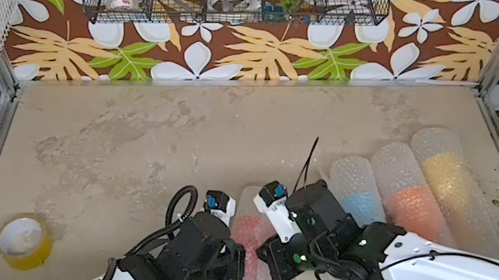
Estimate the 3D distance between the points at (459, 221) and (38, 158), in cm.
86.0
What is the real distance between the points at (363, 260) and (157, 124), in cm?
66.0
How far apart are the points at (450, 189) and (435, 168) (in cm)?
5.2
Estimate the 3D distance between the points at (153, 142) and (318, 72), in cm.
45.2
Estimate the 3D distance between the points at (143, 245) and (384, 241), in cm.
32.1
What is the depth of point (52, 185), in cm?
104.9
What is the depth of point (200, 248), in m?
0.654
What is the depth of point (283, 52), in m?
1.203
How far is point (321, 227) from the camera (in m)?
0.674
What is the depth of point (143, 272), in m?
0.631
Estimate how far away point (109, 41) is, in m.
1.182
